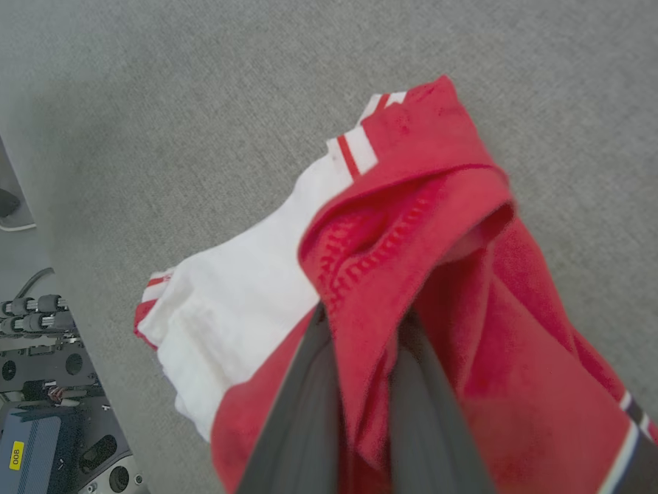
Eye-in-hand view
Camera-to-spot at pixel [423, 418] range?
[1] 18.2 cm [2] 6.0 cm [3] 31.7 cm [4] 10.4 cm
2
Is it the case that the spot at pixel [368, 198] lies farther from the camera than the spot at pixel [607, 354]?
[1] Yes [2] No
2
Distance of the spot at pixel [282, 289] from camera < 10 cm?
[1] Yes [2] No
2
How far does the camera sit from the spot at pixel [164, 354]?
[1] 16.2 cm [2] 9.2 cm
1
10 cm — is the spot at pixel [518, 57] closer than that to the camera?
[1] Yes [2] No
2
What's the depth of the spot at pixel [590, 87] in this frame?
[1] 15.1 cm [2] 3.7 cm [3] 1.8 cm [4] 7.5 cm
1
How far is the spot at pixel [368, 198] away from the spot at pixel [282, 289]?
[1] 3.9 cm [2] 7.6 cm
2
